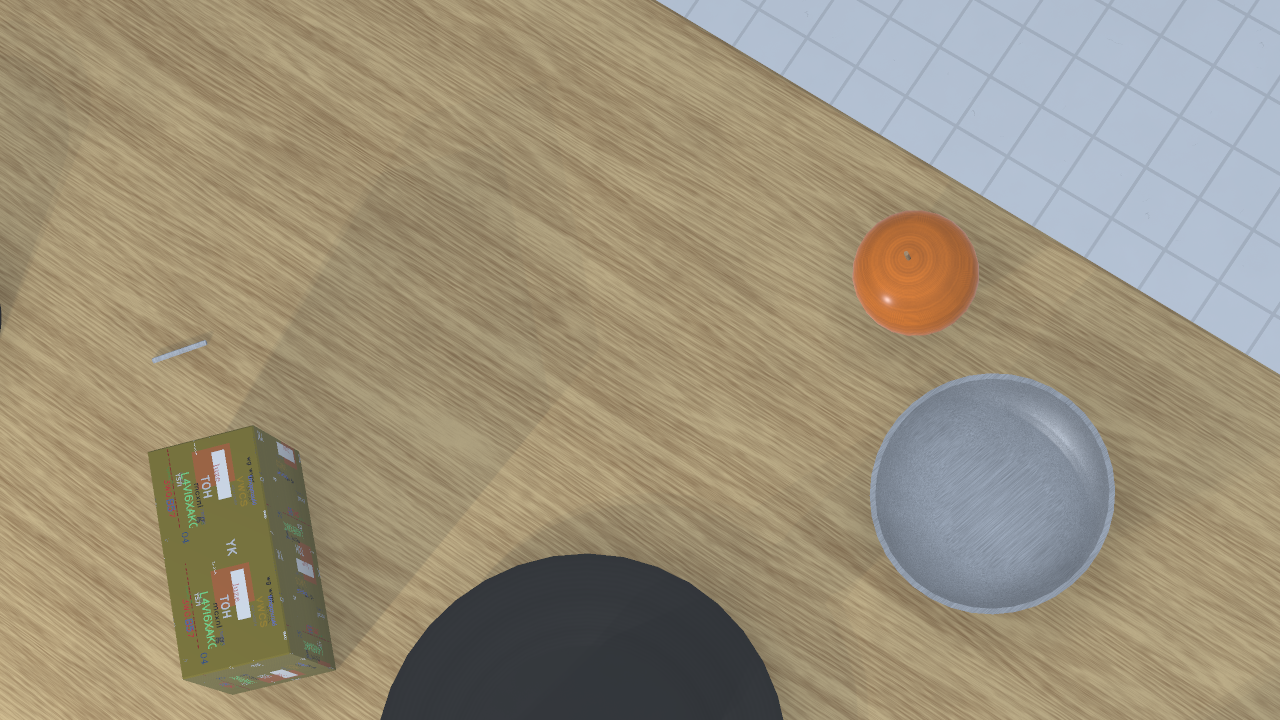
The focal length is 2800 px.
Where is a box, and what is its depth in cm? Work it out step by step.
Position in the image: (240, 561)
Endpoints: (218, 434), (261, 687)
Apparent size = sqrt((261 - 218)^2 + (687 - 434)^2) = 257 px
Physical size: about 14.6 cm
Depth = focal length * physical size / apparent size = 2800 * 14.6 / 257 = 159.1 cm
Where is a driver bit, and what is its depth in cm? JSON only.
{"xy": [179, 351], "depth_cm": 165.7}
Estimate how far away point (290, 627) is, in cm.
153.1
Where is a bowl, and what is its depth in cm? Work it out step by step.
Position in the image: (992, 493)
Endpoints: (906, 579), (1078, 407)
Apparent size = sqrt((1078 - 906)^2 + (579 - 407)^2) = 243 px
Physical size: about 13.0 cm
Depth = focal length * physical size / apparent size = 2800 * 13.0 / 243 = 149.8 cm
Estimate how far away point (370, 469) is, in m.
1.62
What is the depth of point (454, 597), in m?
1.59
